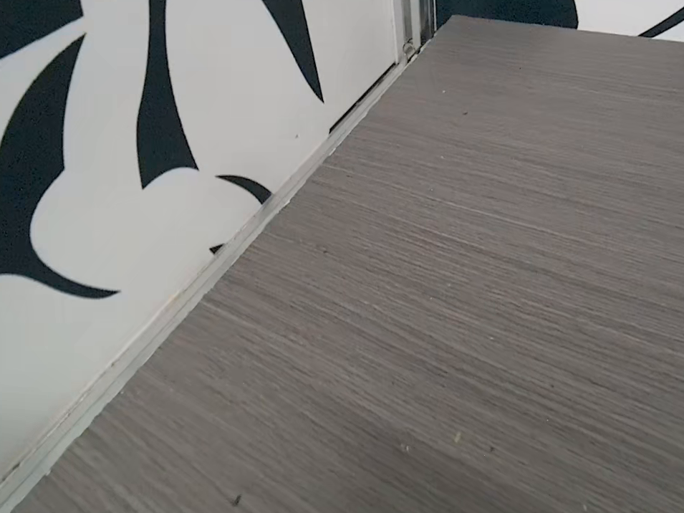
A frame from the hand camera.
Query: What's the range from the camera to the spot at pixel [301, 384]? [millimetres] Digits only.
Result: 231
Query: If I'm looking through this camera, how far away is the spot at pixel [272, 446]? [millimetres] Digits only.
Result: 213
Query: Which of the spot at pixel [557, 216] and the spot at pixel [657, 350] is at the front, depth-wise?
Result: spot at pixel [657, 350]
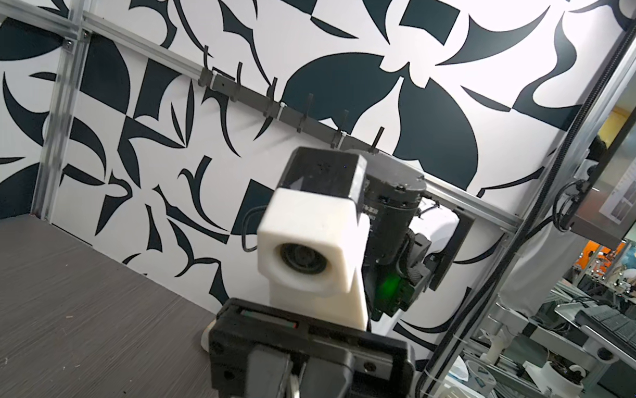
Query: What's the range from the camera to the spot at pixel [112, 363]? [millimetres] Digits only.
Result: 524
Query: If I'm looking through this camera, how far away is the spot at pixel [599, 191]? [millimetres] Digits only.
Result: 577
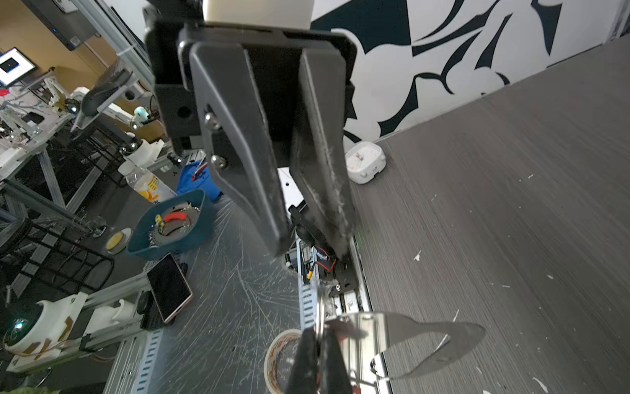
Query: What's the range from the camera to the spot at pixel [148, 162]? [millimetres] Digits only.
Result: 1095
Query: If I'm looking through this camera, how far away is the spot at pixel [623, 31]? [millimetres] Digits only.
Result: 596
